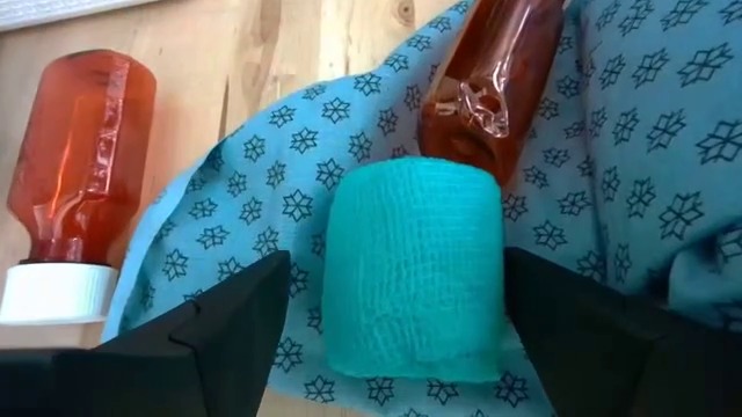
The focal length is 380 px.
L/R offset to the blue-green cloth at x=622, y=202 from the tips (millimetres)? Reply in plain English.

Should be 50 millimetres to the right.

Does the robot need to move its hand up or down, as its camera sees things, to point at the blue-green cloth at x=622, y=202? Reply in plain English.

Shift up, then it points at the blue-green cloth at x=622, y=202.

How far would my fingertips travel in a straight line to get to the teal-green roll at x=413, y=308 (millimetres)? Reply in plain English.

22 millimetres, roughly.

